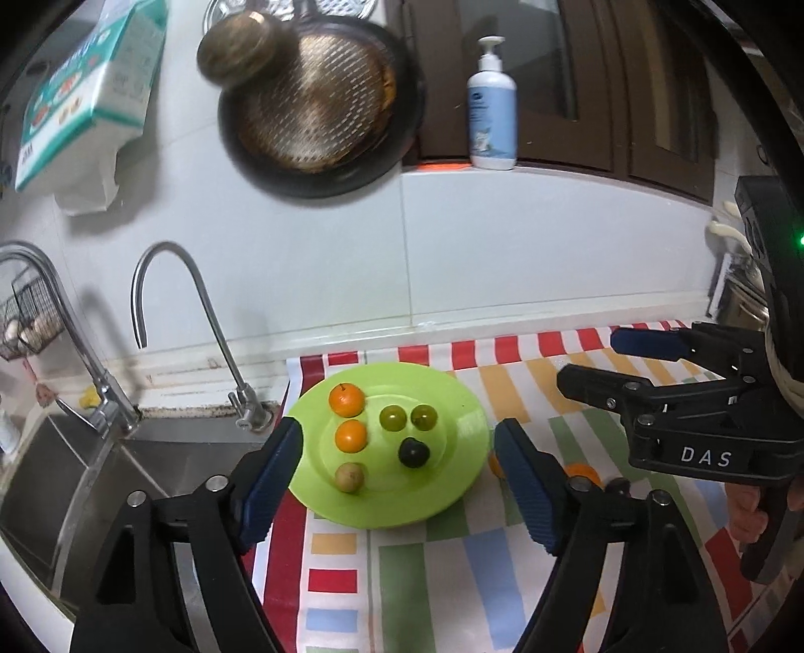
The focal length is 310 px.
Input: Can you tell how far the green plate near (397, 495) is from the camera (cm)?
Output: I'd estimate 25.2 centimetres.
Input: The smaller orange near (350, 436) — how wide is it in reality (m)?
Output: My estimate is 0.032 metres.
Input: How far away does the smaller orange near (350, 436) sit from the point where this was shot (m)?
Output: Depth: 0.289 metres.
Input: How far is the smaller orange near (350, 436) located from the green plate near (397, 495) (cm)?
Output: Best guess: 7.4 centimetres.
